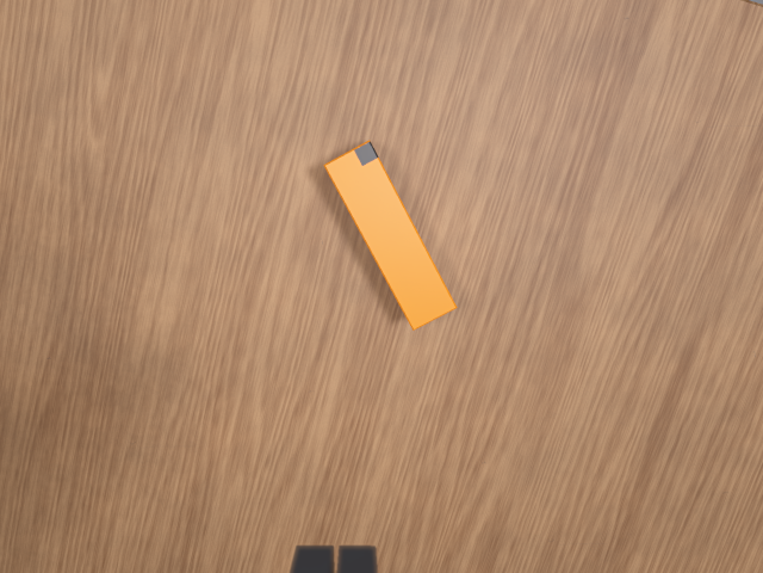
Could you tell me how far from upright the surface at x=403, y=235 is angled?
90°
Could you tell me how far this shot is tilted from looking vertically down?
12°
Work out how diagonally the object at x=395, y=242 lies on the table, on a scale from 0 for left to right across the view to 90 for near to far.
62°
